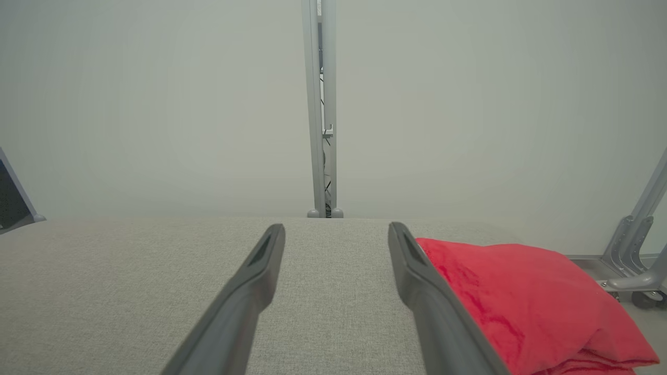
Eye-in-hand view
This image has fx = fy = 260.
Report the depth value at the surface at (x=390, y=206). Measure in cm. Just the number. Answer: 80.6
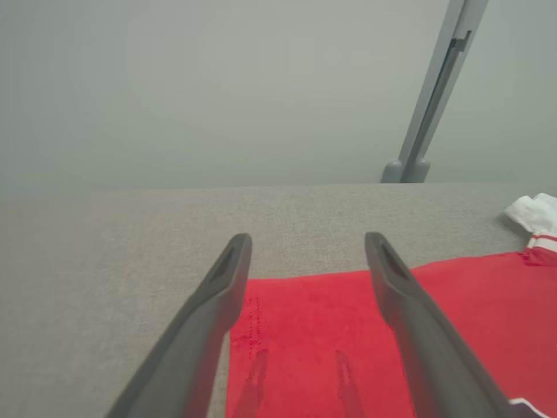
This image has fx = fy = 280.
Report the depth value at the surface at (x=503, y=104). Measure in cm. Just the number. Answer: 55.6
